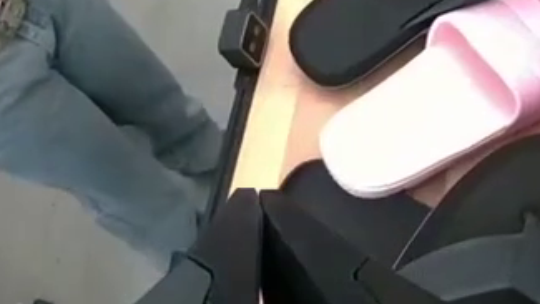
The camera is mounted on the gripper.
Which of the surface at 54,127 or the surface at 499,195 is the shorter distance from the camera? The surface at 499,195.
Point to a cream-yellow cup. Not in this picture.
What's the depth of the pink slide at 476,83 in this frame? 426 mm.
